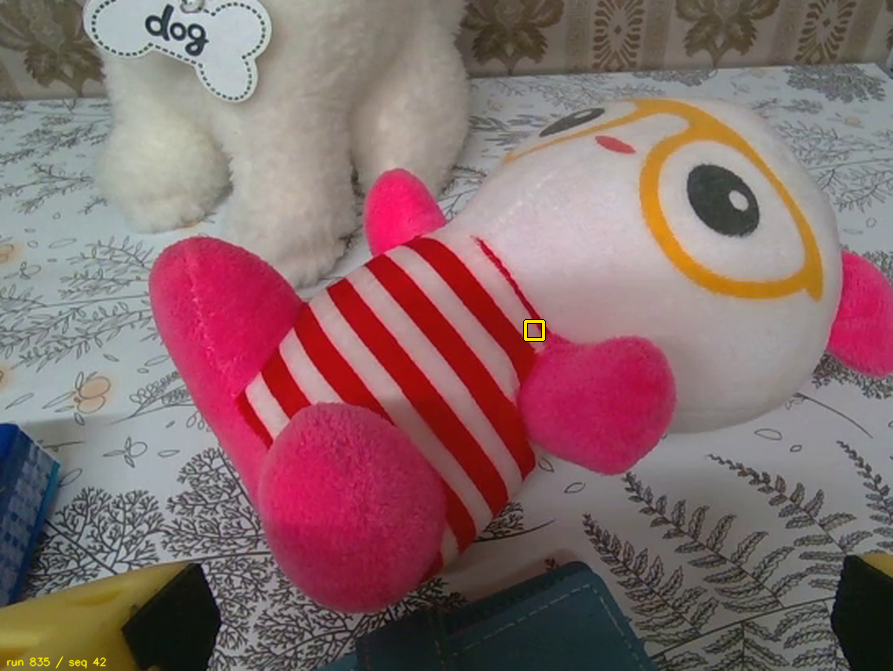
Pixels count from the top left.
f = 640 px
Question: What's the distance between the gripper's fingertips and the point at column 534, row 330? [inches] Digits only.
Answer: 2.9

